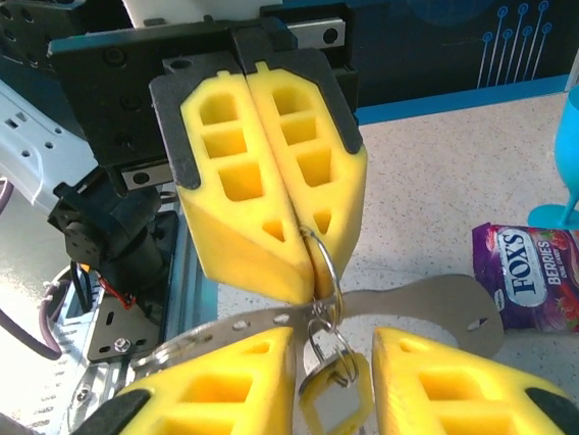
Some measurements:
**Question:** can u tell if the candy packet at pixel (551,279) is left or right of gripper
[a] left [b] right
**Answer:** [b] right

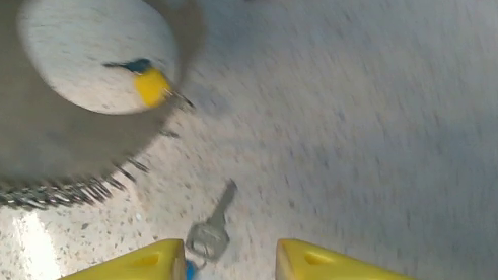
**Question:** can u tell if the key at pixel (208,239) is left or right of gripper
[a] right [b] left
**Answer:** [b] left

